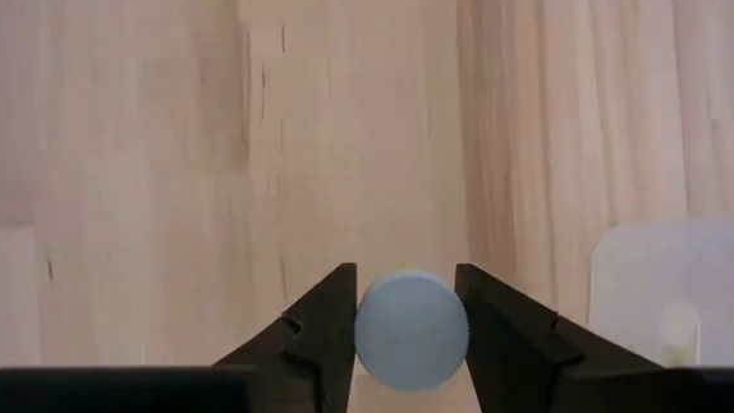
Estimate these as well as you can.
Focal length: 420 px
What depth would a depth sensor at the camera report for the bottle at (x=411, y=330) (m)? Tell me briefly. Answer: About 0.095 m.
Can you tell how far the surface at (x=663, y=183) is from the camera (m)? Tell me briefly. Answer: Approximately 0.249 m.
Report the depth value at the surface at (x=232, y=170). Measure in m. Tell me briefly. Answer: Somewhere near 0.203 m.
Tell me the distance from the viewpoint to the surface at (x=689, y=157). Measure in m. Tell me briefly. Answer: Somewhere near 0.253 m.
